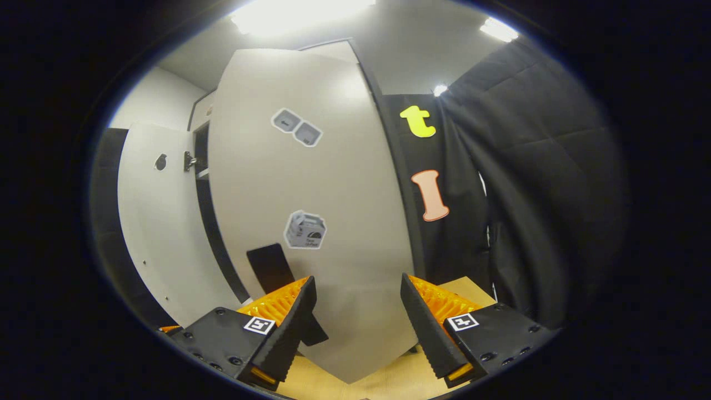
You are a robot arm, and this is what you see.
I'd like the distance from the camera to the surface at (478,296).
The distance from the camera to the surface at (478,296) is 55.5 cm.

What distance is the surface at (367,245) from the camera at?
The camera is separated from the surface at (367,245) by 26.1 cm.

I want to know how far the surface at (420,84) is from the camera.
The estimated depth of the surface at (420,84) from the camera is 107.3 cm.

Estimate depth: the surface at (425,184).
The camera sees the surface at (425,184) at a depth of 95.7 cm.

